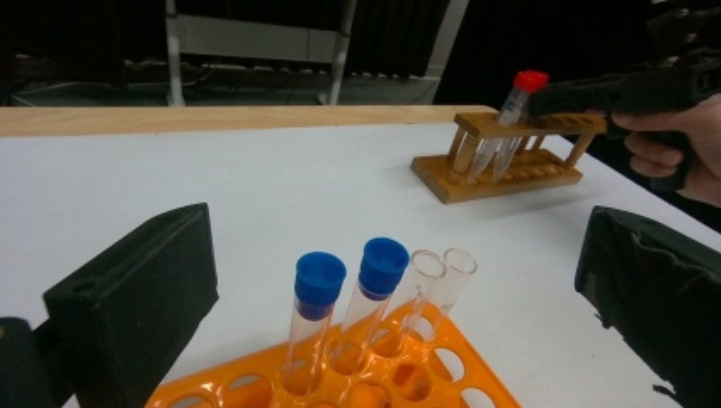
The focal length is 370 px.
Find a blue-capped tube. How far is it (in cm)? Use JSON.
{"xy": [386, 259], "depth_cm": 13.3}
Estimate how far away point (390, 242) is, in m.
0.134
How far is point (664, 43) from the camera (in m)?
0.299
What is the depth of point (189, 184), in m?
0.313
